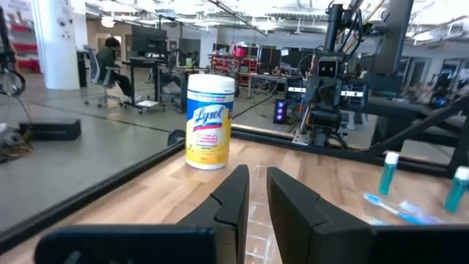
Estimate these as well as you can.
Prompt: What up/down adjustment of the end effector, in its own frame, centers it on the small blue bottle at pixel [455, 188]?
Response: Down by 15.4 centimeters.

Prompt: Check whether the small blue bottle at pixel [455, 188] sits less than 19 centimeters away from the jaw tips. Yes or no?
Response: No.

